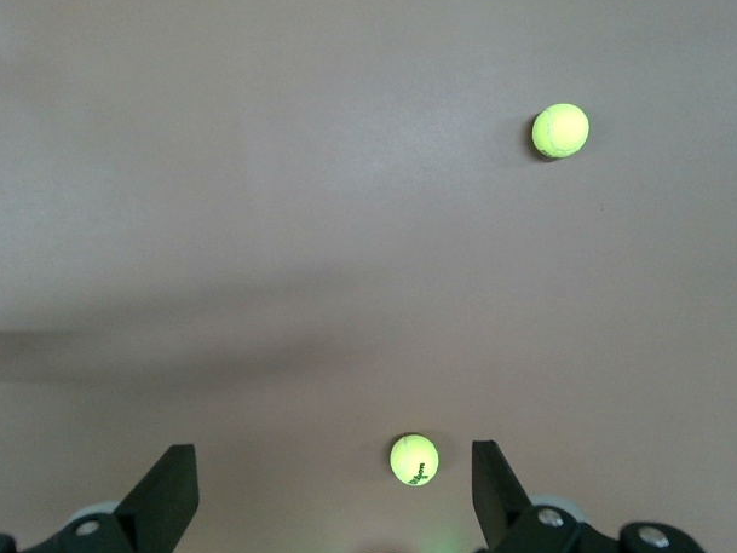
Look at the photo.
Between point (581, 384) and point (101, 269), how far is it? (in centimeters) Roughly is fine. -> 71 cm.
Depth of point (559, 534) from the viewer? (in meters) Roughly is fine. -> 0.10 m.
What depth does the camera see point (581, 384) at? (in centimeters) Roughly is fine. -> 69 cm.
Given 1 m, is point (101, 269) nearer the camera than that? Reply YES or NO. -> YES.
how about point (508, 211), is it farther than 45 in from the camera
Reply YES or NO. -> NO.
